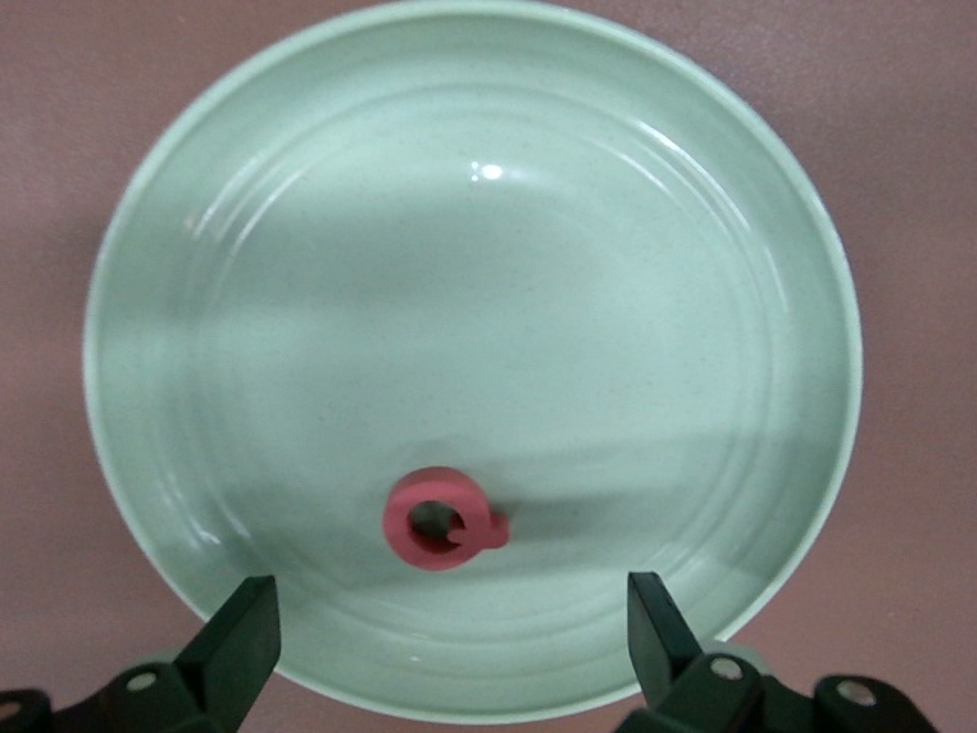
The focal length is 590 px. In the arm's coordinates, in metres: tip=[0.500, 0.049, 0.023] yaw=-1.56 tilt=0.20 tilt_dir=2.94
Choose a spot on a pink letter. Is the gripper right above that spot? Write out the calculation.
Pink letter: pixel (443, 521)
Going straight down, the gripper lands at: (457, 549)
Offset right in the image ≈ -0.005 m
Offset up in the image ≈ 0.006 m
Image right, in the arm's axes = (cos(yaw), sin(yaw)) = (cos(-1.56), sin(-1.56)) = (0.011, -1.000)
Image up, in the arm's axes = (-sin(yaw), cos(yaw)) = (1.000, 0.011)
Move = offset right × image right + offset up × image up = -0.005 × (0.011, -1.000) + 0.006 × (1.000, 0.011) = (0.006, 0.005) m
New position = tip + move = (0.500, 0.049) + (0.006, 0.005) = (0.506, 0.054) m
Length of the move = √(0.006² + 0.005²) = 0.008 m
Lined up (within 0.02 m)? 0.008 < 0.02, so yes
